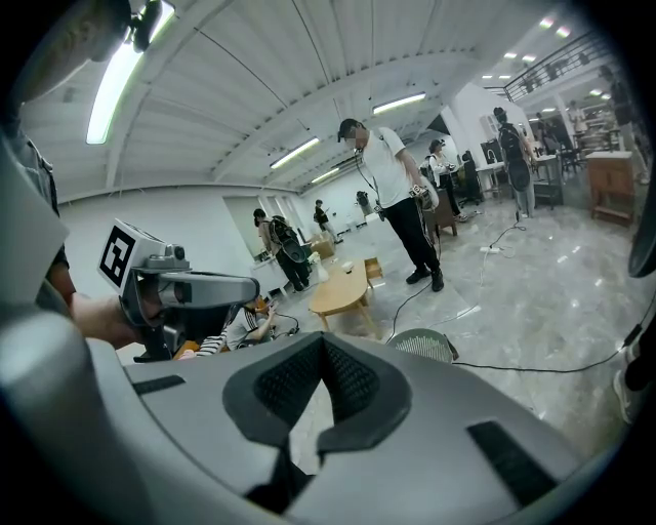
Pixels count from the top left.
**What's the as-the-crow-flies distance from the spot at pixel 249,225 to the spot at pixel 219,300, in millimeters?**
4038 millimeters

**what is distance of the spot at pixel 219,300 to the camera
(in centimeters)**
14.5 centimeters

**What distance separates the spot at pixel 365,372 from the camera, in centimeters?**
6.5 centimeters

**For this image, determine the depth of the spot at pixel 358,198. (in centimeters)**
477.5 centimeters

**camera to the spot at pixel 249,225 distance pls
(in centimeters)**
364.9 centimeters

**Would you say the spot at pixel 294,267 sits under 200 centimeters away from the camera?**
no

